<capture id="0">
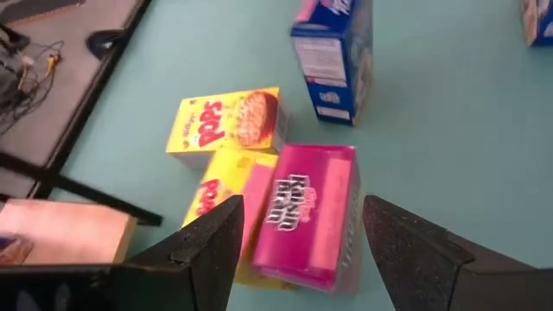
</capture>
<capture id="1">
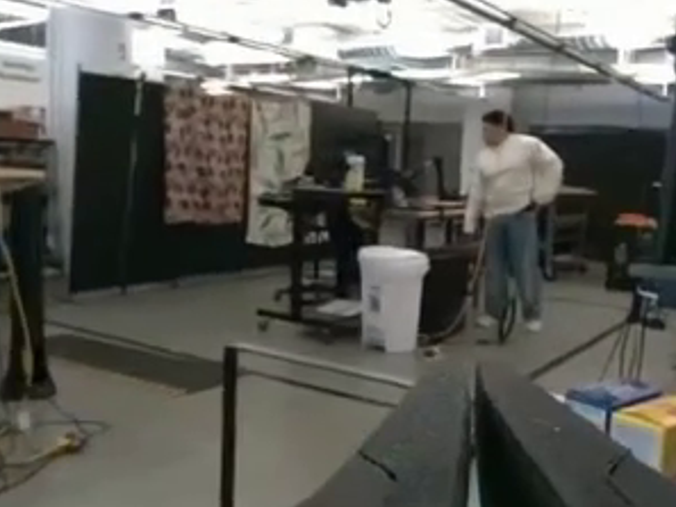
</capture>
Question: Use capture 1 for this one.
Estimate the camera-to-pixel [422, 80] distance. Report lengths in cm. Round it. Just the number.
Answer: 539

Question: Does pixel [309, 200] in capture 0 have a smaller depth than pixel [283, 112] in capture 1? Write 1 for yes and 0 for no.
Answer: 1

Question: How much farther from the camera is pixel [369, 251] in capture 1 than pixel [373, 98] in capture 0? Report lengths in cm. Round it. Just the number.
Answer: 413

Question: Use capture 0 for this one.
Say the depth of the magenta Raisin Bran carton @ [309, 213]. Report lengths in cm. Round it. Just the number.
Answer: 14

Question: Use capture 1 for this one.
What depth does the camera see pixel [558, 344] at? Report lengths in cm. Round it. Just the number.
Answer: 430

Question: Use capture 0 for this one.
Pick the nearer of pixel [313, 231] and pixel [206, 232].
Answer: pixel [206, 232]

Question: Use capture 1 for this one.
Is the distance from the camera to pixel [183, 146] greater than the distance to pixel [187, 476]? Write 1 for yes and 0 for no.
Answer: 1

